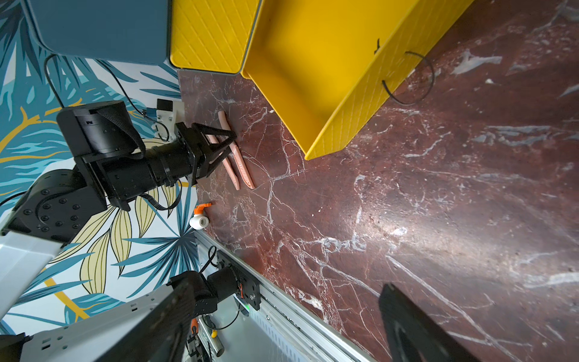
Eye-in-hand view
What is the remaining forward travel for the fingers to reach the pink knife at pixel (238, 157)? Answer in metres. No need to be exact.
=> 0.31
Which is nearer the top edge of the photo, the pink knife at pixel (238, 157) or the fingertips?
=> the pink knife at pixel (238, 157)
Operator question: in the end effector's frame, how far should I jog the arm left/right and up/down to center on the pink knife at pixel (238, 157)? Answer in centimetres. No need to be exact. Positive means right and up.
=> (-9, -6)
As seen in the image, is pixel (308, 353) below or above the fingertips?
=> below
